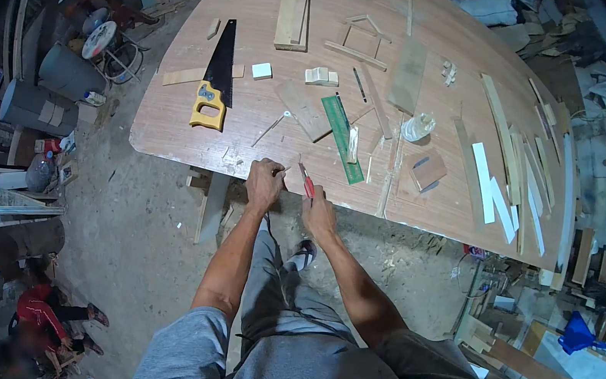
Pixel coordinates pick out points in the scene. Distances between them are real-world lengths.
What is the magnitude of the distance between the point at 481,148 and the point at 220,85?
34.44 inches

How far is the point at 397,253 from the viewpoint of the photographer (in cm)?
142.4

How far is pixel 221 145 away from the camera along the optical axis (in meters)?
0.60

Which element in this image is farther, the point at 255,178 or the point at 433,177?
the point at 433,177

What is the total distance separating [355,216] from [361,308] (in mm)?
1011

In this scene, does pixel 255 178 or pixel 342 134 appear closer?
pixel 255 178

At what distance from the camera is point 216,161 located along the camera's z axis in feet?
1.95

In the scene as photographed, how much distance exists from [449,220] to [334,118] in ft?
1.60

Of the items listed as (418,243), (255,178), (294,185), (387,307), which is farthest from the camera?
(418,243)

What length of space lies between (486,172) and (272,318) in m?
0.85

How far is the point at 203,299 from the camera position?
0.31 m

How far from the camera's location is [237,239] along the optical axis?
417 mm

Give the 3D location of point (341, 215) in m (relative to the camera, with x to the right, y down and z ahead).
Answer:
(0.221, 0.150, 1.351)

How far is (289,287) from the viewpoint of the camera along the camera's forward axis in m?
1.07

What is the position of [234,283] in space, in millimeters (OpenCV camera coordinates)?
(-116, 157, 367)

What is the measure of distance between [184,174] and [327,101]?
1049 millimetres

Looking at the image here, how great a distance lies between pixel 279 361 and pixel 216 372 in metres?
0.11

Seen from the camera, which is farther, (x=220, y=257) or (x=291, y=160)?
(x=291, y=160)

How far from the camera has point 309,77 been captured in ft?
2.02

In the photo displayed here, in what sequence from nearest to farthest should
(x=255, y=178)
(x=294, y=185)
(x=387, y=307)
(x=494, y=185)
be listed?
(x=387, y=307)
(x=255, y=178)
(x=294, y=185)
(x=494, y=185)

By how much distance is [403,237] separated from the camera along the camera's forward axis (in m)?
1.43

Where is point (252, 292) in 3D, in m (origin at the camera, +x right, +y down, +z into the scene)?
(-0.168, 0.334, 0.711)

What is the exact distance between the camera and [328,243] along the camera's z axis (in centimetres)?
47.2
